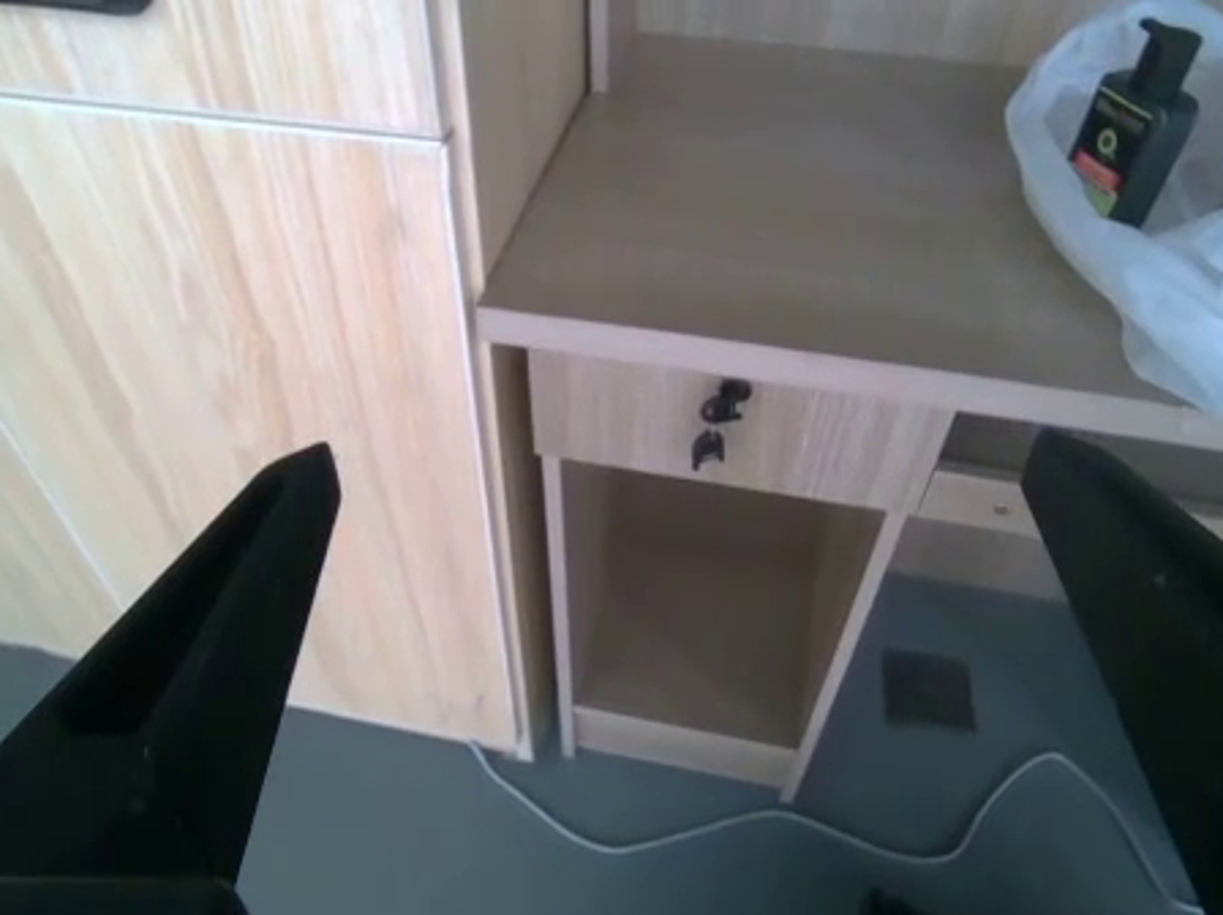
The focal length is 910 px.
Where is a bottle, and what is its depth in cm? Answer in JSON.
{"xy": [1142, 118], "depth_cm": 54.6}
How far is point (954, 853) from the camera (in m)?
0.97
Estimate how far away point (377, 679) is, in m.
0.90
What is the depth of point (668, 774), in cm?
101.1
